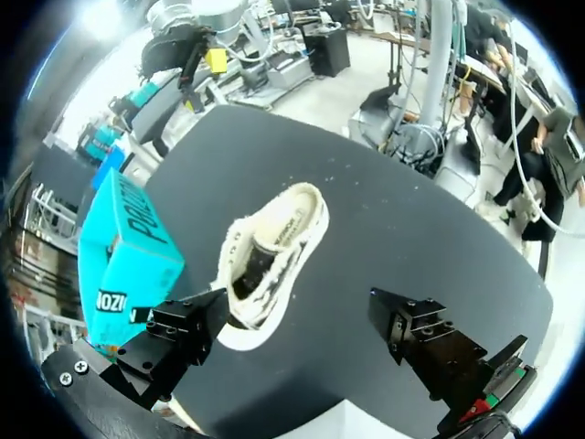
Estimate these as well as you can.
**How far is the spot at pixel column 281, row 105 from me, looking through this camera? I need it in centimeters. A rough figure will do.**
161

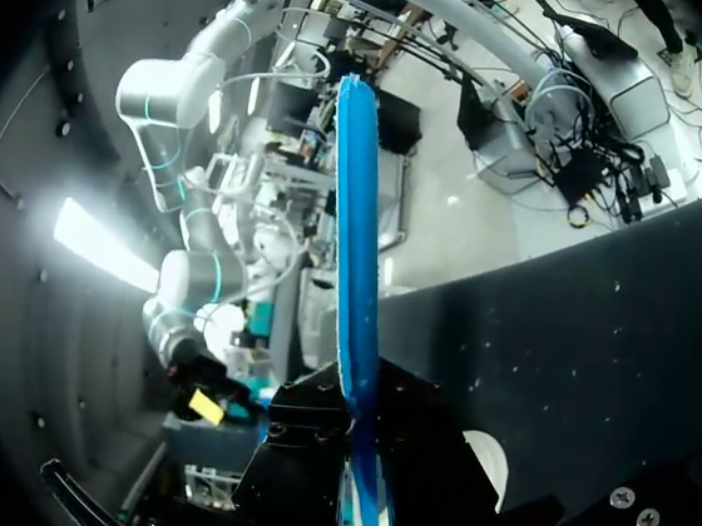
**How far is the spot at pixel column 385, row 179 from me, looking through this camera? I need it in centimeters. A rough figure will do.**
191

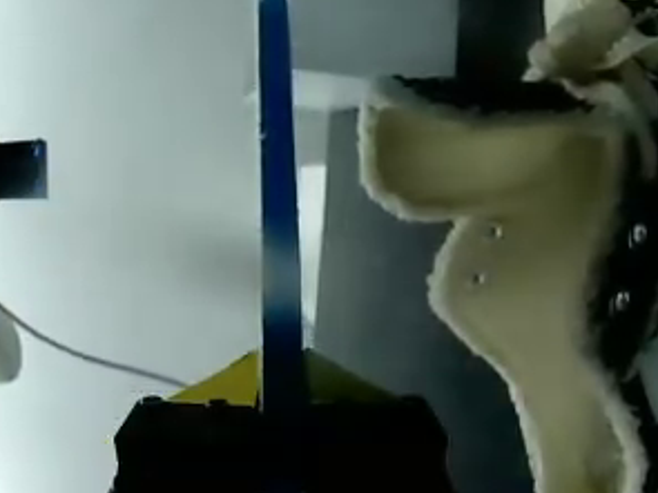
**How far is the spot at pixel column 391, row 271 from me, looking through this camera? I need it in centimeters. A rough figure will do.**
48

